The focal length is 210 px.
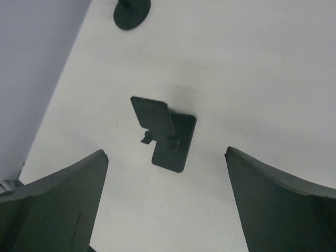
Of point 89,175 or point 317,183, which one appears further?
point 317,183

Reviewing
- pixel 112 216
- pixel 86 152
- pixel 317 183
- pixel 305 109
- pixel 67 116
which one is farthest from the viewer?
pixel 67 116

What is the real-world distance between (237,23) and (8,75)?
62.7 cm

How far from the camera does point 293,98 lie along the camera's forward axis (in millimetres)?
332

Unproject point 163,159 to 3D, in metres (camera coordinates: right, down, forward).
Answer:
(-0.010, 0.061, 0.407)

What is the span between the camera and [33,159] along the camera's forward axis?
0.60 m

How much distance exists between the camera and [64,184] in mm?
88

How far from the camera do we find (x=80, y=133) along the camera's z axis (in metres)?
0.54

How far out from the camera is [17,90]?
2.016 feet

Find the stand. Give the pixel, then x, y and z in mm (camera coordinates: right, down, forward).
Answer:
(165, 133), at (-5, 9, 340)

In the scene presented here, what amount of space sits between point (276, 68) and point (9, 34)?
2.215 ft

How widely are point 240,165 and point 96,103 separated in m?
0.48

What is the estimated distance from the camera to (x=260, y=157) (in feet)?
1.10

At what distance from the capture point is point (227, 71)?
1.287 ft

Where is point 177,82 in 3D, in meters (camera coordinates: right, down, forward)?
(0.019, -0.097, 0.436)

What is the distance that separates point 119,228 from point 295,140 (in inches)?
14.65

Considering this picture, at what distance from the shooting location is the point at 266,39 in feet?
1.22

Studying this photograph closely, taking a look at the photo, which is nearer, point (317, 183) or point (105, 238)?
point (317, 183)
